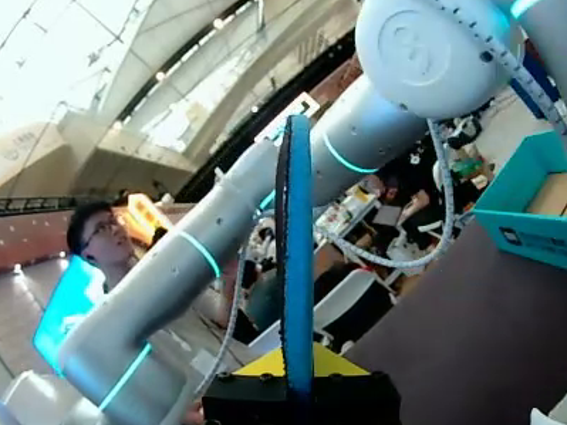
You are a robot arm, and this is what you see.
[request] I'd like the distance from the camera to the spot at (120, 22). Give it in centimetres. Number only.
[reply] 346.4
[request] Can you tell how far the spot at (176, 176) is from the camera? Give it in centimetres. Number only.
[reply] 746.8
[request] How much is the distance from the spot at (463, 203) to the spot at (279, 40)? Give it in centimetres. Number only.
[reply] 616.2
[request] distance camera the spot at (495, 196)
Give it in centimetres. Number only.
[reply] 61.2
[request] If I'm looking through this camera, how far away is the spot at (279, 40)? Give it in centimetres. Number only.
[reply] 620.4
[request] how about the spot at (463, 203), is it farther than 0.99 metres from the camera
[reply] Yes
